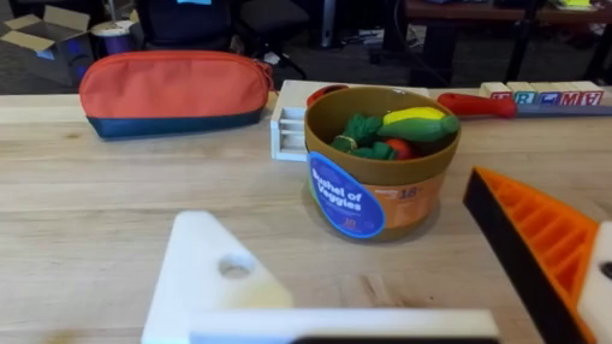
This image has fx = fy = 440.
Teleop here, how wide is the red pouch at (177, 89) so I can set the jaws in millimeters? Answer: 105
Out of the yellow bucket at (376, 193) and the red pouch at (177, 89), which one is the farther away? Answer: red pouch
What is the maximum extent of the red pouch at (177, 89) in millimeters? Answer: 244
